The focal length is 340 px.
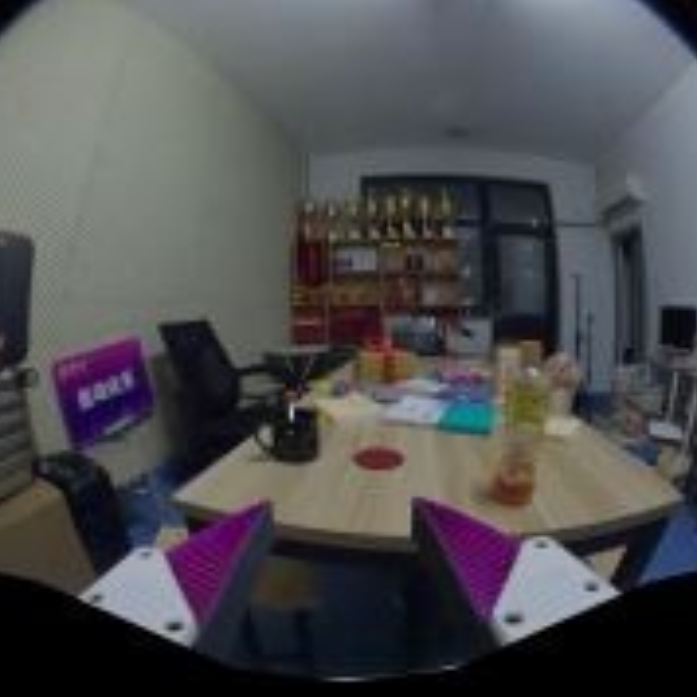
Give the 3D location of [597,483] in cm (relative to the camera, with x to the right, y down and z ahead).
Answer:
(40.1, 20.8, 40.6)

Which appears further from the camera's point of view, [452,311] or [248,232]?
[452,311]

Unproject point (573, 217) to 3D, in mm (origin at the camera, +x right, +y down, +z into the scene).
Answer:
(2778, -1678, 3324)

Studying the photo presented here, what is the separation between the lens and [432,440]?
67.6 cm

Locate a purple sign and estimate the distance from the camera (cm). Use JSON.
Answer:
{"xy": [103, 393], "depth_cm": 131.6}

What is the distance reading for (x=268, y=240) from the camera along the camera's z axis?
3.12 metres

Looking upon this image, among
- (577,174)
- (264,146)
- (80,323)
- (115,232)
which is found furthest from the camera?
(577,174)

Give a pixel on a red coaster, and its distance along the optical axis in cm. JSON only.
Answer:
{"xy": [381, 456], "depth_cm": 60.0}

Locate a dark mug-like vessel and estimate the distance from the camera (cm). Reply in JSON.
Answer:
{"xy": [291, 432], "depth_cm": 57.1}

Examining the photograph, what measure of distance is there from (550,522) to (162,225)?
2.17 m

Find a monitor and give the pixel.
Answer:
(679, 330)

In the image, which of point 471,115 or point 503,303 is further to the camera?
point 503,303

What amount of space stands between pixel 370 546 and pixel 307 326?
346.3 centimetres

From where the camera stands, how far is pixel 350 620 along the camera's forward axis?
862mm

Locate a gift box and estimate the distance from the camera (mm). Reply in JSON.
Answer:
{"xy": [381, 373], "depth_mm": 1169}

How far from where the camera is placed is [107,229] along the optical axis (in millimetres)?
1311

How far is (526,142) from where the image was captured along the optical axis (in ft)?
9.87

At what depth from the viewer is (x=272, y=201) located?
3.13m

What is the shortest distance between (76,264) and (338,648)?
6.001 ft

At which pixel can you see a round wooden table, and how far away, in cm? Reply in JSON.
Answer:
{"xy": [377, 495], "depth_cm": 45.8}

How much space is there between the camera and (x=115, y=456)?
1119mm

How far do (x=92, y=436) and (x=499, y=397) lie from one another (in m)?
1.67

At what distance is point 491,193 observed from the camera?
3546 mm
